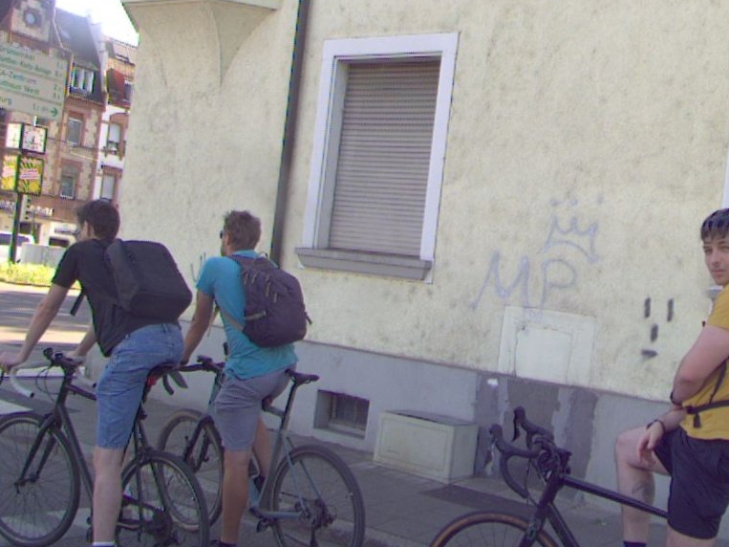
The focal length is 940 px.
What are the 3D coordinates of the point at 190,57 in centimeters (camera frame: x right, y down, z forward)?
(-175, -214, 1018)

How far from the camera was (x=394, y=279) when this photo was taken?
8.37m

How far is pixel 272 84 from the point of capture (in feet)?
31.2

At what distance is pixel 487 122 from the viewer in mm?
7897

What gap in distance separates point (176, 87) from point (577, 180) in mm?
4889

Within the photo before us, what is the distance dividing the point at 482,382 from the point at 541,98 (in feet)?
7.47

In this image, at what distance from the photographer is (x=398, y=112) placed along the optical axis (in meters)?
8.68

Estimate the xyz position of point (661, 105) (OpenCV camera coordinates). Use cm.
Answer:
(225, -122, 694)

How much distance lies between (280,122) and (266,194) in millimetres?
683

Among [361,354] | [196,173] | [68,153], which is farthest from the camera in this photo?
[68,153]

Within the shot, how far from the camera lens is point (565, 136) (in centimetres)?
743

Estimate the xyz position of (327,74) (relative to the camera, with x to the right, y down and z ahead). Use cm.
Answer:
(-32, -179, 905)

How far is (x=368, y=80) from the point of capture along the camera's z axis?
353 inches

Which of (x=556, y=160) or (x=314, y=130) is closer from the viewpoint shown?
(x=556, y=160)

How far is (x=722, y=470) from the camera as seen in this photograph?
3285mm

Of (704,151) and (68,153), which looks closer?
(704,151)

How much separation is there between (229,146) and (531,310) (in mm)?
3843

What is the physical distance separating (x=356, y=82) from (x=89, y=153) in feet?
208

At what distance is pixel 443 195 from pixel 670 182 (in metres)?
2.03

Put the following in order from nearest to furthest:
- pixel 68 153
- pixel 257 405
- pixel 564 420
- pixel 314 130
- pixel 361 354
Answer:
pixel 257 405 < pixel 564 420 < pixel 361 354 < pixel 314 130 < pixel 68 153

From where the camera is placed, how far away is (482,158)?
7.90 m

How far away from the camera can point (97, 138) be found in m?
69.6

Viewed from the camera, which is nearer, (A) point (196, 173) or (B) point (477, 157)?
(B) point (477, 157)
